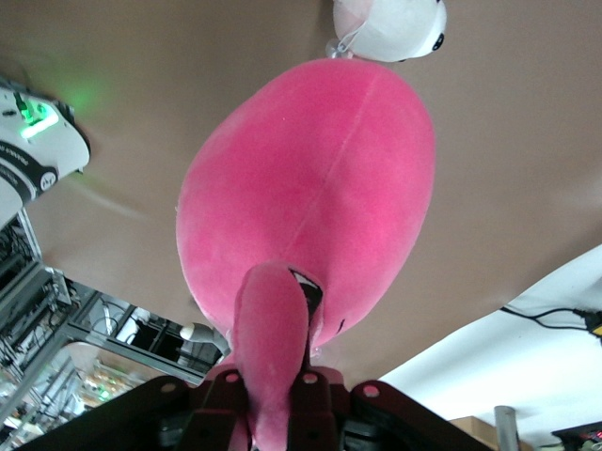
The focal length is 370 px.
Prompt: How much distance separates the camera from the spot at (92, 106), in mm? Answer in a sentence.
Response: The spot at (92, 106) lies at roughly 699 mm from the camera.

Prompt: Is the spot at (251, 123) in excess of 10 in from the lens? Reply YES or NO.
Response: NO

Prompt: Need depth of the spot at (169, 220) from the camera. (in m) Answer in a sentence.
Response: Seen from the camera, the spot at (169, 220) lies at a depth of 0.897 m.

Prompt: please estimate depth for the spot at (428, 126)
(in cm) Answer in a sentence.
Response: The spot at (428, 126) is at a depth of 22.5 cm.

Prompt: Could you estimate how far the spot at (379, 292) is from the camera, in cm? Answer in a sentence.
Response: Looking through the camera, the spot at (379, 292) is about 20.2 cm away.

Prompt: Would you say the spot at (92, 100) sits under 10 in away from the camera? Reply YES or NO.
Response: NO

